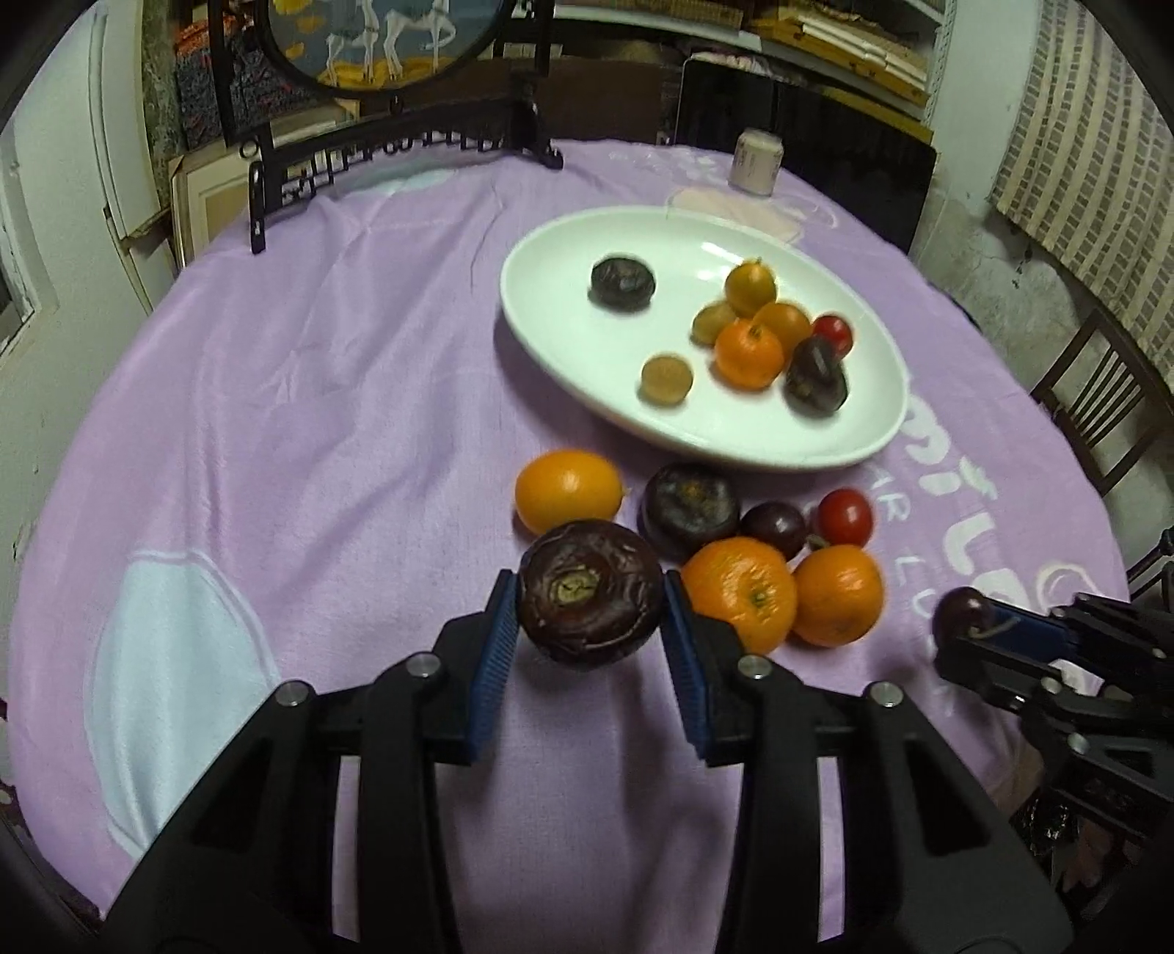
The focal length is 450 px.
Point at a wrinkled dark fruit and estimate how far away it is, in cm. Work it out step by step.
Pixel: (588, 577)
Opposite edges: (518, 594), (663, 594)
Span in pixels = 663 - 518 = 145 px
Real span ≈ 3.7 cm
Distance = focal length * real span / span in pixels = 450 * 3.7 / 145 = 11.5 cm
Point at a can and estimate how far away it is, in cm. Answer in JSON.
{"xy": [760, 150], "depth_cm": 45.3}
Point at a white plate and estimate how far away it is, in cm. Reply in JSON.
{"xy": [593, 349], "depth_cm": 24.1}
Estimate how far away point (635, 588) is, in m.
0.109
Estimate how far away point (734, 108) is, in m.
2.117
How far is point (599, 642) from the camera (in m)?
0.104
